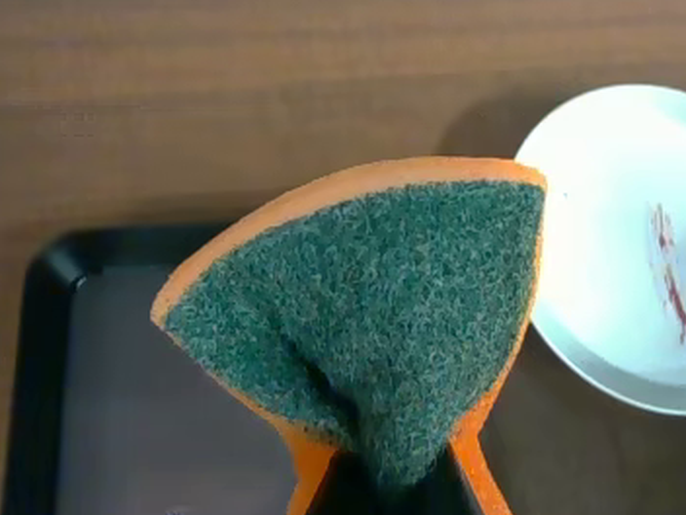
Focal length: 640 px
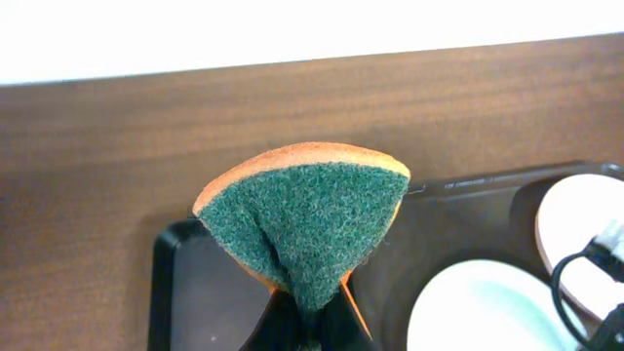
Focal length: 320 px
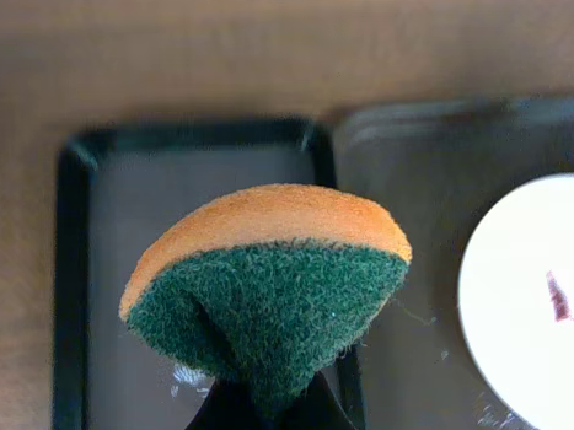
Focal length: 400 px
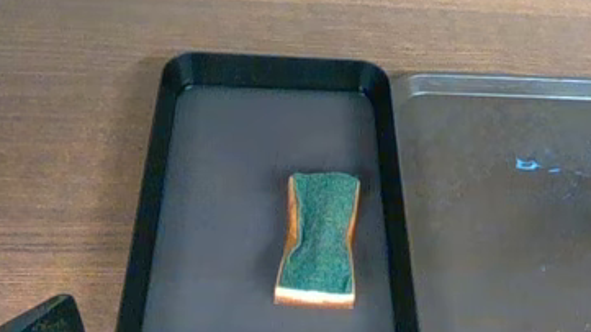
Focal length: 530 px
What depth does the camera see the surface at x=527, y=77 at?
approximately 491 mm
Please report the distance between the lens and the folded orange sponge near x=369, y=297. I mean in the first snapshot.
approximately 80 mm
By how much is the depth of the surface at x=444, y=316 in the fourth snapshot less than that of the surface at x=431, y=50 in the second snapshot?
147 mm
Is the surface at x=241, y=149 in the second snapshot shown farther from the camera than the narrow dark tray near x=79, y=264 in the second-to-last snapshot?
yes
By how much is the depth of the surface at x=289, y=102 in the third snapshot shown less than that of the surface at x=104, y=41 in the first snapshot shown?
82 mm
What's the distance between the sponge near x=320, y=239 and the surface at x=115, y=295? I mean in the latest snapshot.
approximately 145 mm
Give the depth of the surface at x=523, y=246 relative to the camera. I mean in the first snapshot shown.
approximately 78 mm
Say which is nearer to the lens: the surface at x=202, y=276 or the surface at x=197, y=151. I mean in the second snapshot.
the surface at x=202, y=276
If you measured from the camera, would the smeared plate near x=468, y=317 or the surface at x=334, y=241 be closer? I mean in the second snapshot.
the surface at x=334, y=241
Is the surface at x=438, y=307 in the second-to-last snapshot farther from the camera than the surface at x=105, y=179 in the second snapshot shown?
no
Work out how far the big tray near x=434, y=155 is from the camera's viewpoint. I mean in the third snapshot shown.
approximately 328 mm
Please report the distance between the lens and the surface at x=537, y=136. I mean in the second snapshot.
approximately 459 mm
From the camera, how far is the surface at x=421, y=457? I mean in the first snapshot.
approximately 82 mm
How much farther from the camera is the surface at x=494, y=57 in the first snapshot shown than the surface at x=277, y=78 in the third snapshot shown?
87 mm
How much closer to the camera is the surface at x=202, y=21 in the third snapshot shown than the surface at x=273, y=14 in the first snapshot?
87 mm
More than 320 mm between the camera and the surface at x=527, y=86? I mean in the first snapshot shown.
yes
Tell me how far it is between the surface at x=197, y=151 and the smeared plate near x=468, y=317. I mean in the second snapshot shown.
approximately 369 mm
